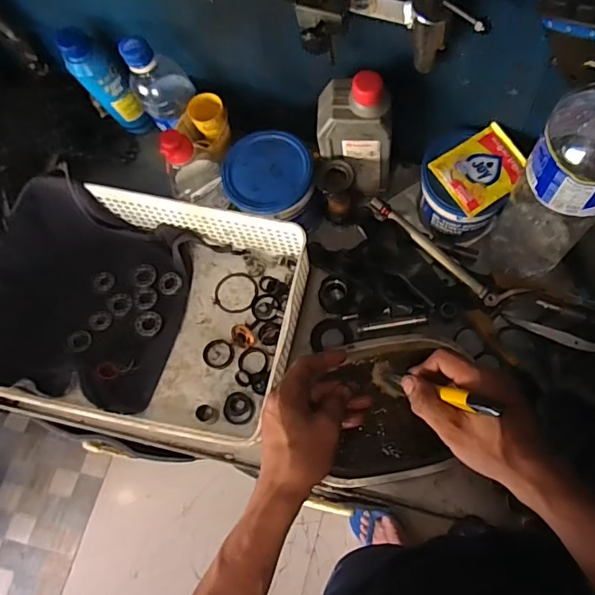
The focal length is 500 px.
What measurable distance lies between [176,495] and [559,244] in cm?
122.6

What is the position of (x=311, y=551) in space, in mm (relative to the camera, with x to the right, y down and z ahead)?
(48, 663, 1297)

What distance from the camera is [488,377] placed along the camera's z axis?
1.289 feet

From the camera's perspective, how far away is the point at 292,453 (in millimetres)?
430

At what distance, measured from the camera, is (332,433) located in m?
0.455

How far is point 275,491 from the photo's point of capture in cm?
42.0

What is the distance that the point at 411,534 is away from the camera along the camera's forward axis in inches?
47.84

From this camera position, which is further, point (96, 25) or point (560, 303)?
point (96, 25)

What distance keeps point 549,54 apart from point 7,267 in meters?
0.607

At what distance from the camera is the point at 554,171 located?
1.296ft

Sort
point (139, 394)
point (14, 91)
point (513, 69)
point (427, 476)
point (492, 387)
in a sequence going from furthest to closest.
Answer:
point (14, 91) → point (139, 394) → point (427, 476) → point (513, 69) → point (492, 387)

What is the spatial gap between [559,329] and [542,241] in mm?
113

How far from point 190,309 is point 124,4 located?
33.3 centimetres

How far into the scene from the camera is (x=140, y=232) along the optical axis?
0.674 metres

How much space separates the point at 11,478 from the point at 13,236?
1.139 meters

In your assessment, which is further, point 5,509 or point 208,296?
point 5,509

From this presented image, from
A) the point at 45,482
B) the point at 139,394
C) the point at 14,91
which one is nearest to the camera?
the point at 139,394

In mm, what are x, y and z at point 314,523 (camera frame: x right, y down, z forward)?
(56, 598, 1314)

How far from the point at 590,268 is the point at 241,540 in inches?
18.51

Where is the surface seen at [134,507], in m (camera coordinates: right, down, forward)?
(-0.421, 0.573, 1.441)

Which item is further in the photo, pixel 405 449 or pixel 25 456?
pixel 25 456

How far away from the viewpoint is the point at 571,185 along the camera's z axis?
1.273 feet

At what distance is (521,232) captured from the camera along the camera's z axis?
22.62 inches
